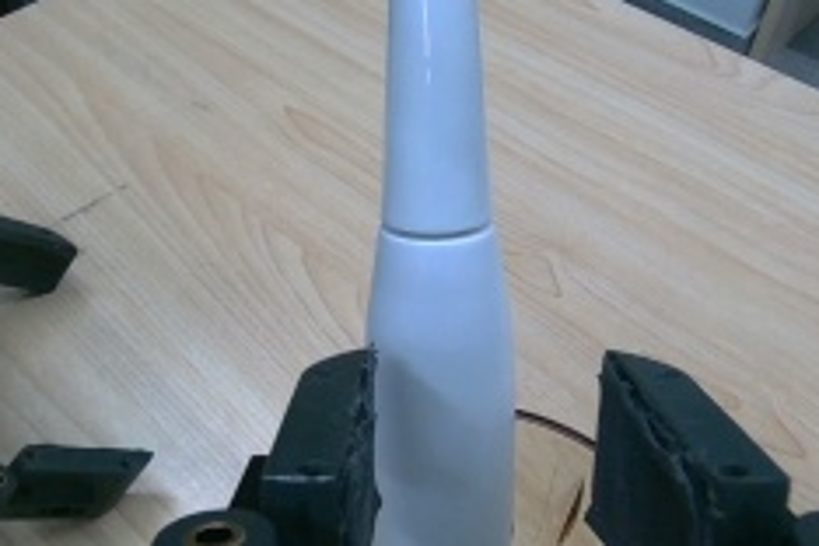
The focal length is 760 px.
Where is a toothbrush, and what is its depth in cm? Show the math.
Position in the image: (442, 313)
Edge pixels: (380, 365), (513, 362)
Size in pixels = sqrt((513 - 380)^2 + (365 - 362)^2) = 133 px
Real size ≈ 1.6 cm
Depth = focal length * real size / size in pixels = 760 * 1.6 / 133 = 9.1 cm
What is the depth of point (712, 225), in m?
0.30
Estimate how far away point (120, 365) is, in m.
0.27
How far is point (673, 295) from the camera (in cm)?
28.5
